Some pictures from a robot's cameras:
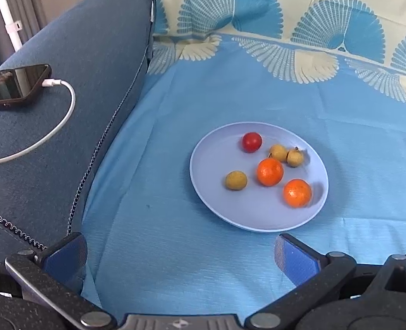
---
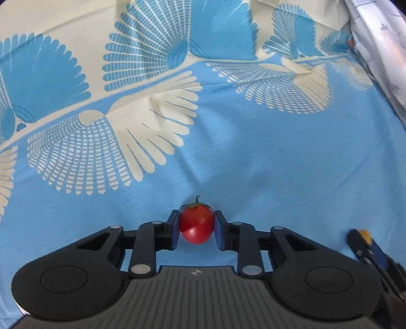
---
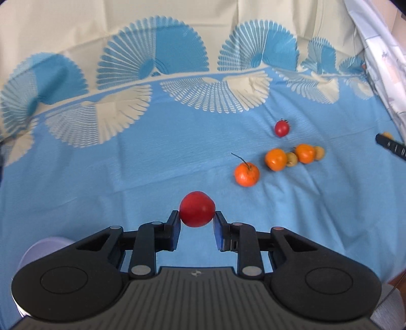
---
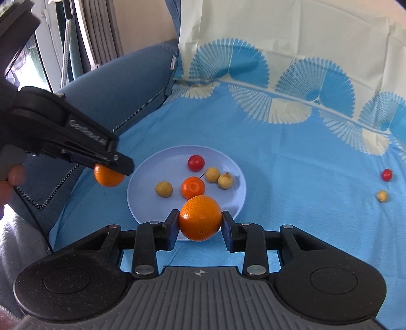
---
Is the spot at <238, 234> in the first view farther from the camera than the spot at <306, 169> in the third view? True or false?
True
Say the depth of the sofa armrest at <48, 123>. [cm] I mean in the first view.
27.3
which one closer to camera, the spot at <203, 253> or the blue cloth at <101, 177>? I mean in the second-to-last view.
spot at <203, 253>
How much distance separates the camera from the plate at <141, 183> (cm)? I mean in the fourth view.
32.2
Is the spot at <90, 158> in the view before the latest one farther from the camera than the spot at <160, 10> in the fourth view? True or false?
False
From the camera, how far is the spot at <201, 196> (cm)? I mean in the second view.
17.3
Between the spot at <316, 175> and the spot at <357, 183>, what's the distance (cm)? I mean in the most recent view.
10.9
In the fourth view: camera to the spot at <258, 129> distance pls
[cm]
42.6
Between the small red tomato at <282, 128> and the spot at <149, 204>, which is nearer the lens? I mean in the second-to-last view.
spot at <149, 204>
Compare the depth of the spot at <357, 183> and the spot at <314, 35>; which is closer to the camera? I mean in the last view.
spot at <357, 183>
